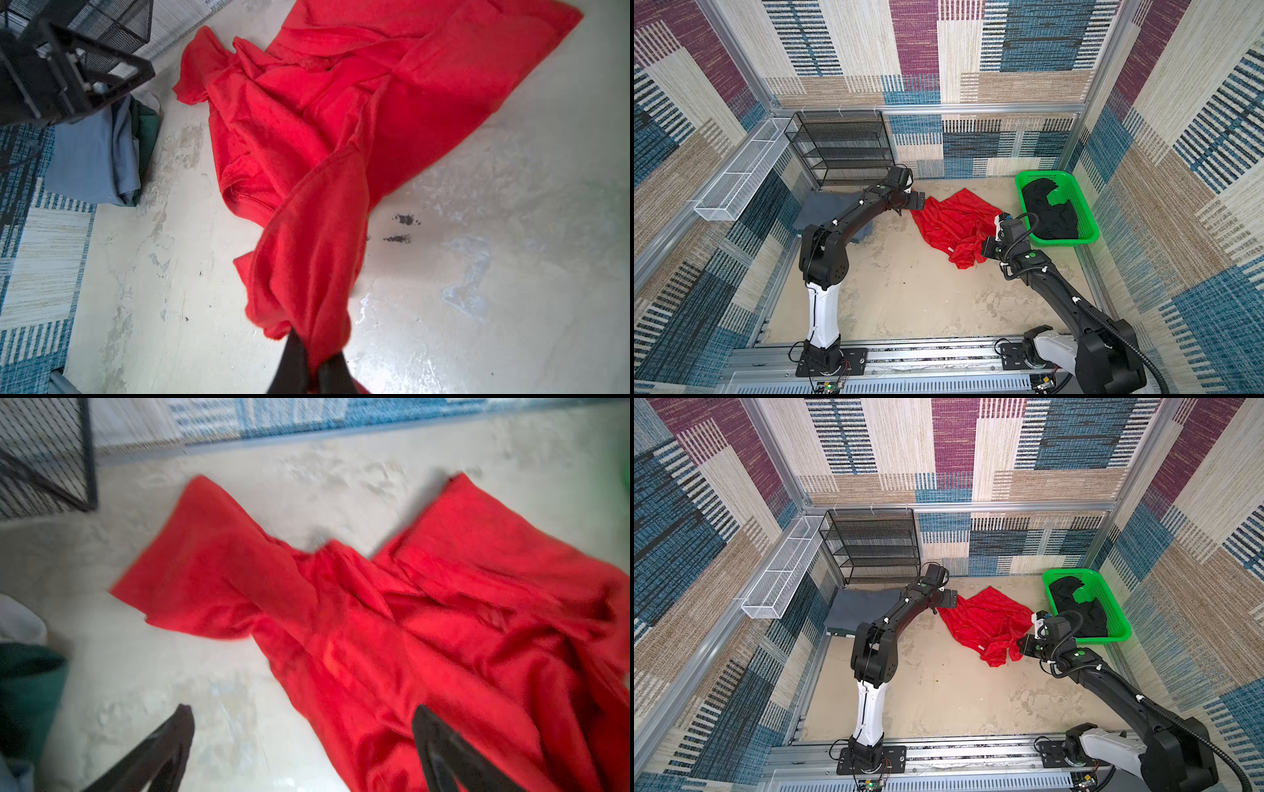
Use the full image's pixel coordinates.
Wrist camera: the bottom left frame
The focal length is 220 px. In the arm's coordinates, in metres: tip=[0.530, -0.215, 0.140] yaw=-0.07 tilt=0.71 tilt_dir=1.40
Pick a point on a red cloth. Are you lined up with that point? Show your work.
Red cloth: pixel (408, 620)
Spot straight below the gripper: (291, 679)
Offset right in the image ≈ 0.118 m
Offset up in the image ≈ 0.051 m
Image right, in the arm's axes = (cos(yaw), sin(yaw)) = (cos(-0.07), sin(-0.07)) = (0.998, -0.070)
Image up, in the arm's axes = (-sin(yaw), cos(yaw)) = (0.070, 0.998)
Move = offset right * image right + offset up * image up = 0.118 * (0.998, -0.070) + 0.051 * (0.070, 0.998) = (0.121, 0.043) m
Target = tip + move = (0.530, -0.215) + (0.121, 0.043) = (0.651, -0.172) m
Distance to move = sqrt(0.121^2 + 0.043^2) = 0.128 m
Lined up (within 0.02 m)? 0.128 >= 0.02, so no
